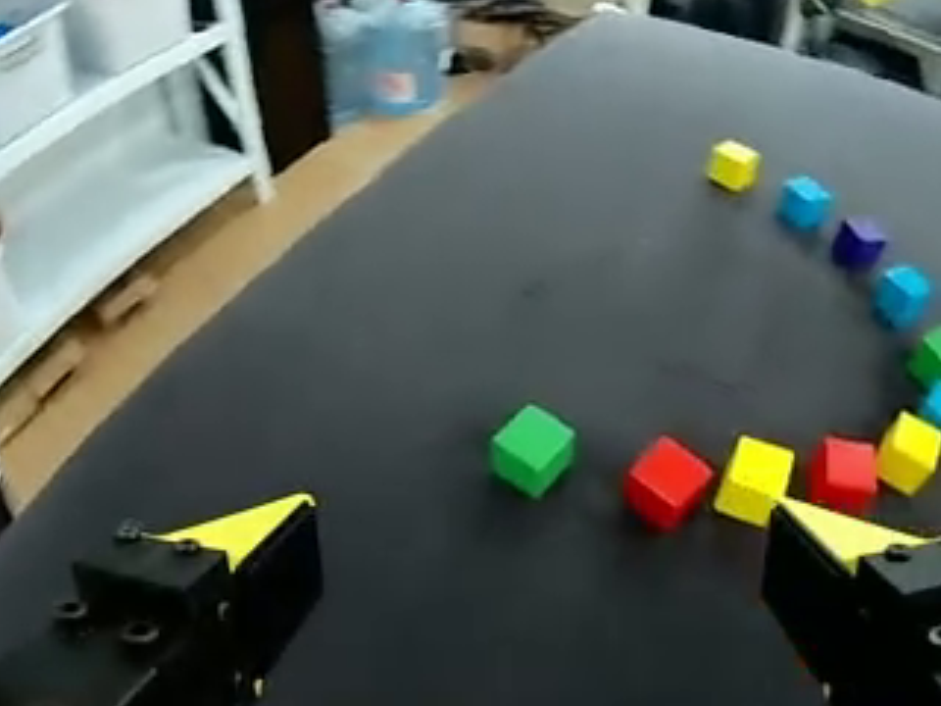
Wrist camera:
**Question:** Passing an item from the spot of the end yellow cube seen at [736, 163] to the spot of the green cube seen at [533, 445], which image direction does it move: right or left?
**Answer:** left

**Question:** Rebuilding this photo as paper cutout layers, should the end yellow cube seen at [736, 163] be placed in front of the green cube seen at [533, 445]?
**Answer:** no

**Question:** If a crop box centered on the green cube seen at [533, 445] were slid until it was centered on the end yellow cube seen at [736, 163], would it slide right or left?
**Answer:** right

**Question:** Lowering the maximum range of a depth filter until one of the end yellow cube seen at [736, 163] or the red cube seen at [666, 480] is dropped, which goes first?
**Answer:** the end yellow cube

